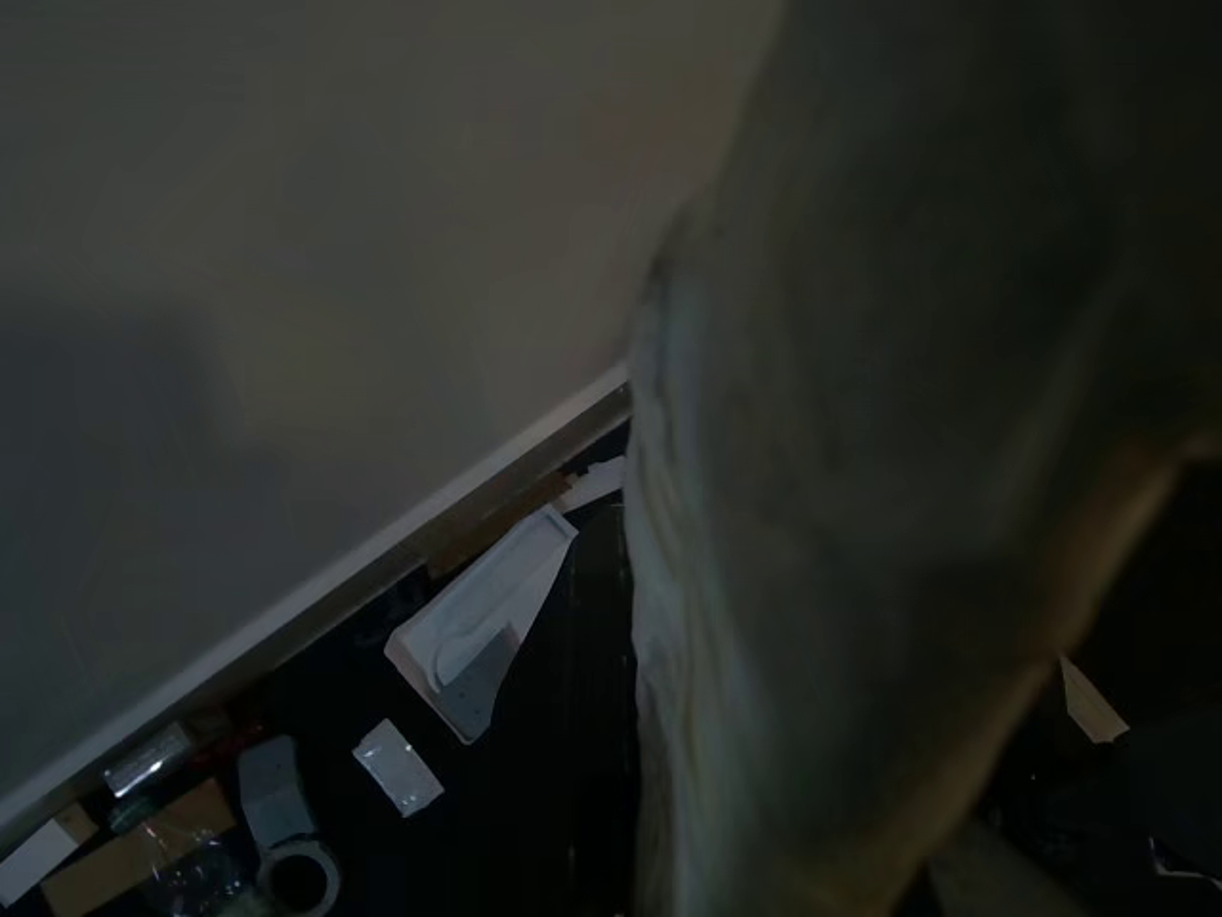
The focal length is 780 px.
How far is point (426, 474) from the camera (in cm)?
53.7
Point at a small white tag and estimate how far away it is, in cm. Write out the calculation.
Pixel: (398, 767)
Edge pixels: (369, 734), (427, 805)
Apparent span = sqrt((427 - 369)^2 + (805 - 734)^2) = 92 px
Real span ≈ 7.1 cm
Depth = focal length * real span / apparent span = 780 * 7.1 / 92 = 60.2 cm
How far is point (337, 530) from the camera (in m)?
0.511
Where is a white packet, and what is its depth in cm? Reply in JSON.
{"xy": [478, 619], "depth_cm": 61.9}
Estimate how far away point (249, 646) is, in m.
0.536
